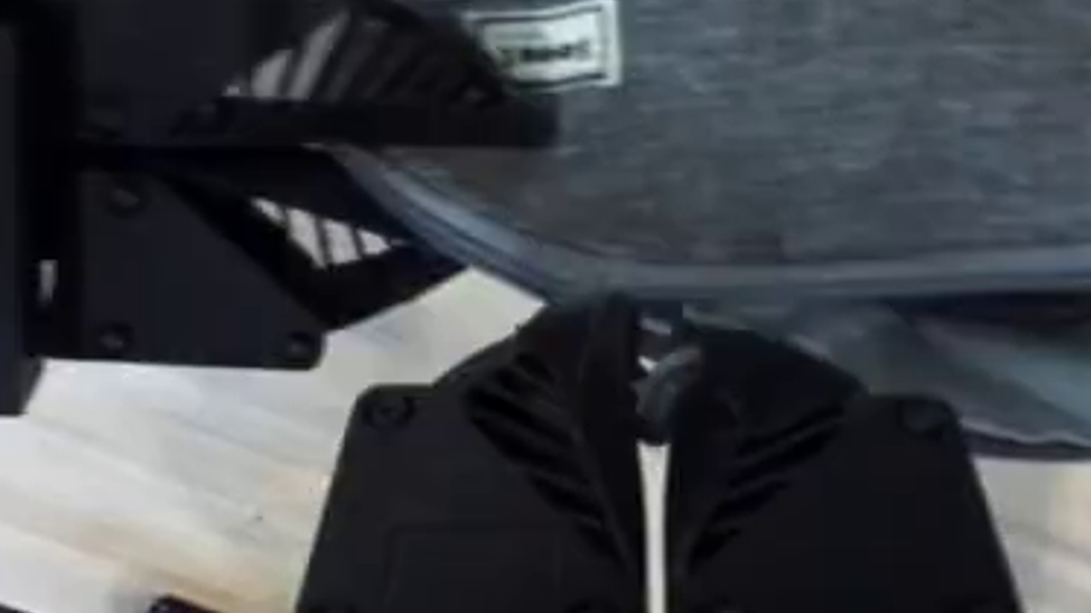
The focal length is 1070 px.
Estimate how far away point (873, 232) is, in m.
0.223
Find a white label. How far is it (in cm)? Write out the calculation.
Position in the image: (555, 48)
Edge pixels: (540, 9), (550, 84)
Size in the image = sqrt((550 - 540)^2 + (84 - 9)^2) = 76 px
Real size ≈ 1.7 cm
Distance from the camera = focal length * real size / size in the image = 1070 * 1.7 / 76 = 23.9 cm
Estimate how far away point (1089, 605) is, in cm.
38.2
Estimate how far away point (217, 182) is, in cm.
20.6
